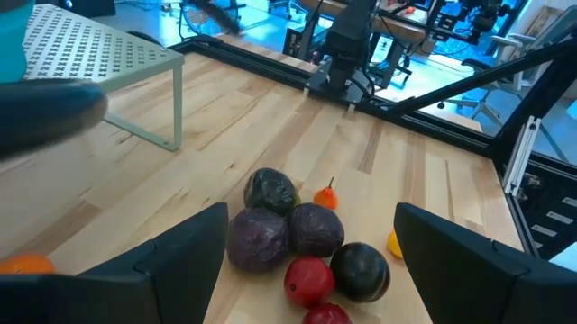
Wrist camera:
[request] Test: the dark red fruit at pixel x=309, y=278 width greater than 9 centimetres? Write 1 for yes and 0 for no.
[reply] 0
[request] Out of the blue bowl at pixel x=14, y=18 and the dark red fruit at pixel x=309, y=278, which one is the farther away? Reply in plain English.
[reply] When the blue bowl at pixel x=14, y=18 and the dark red fruit at pixel x=309, y=278 are compared by camera distance, the farther is the dark red fruit.
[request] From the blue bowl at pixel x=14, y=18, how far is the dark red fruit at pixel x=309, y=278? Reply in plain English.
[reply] The straight-line distance between the blue bowl at pixel x=14, y=18 and the dark red fruit at pixel x=309, y=278 is 0.285 metres.
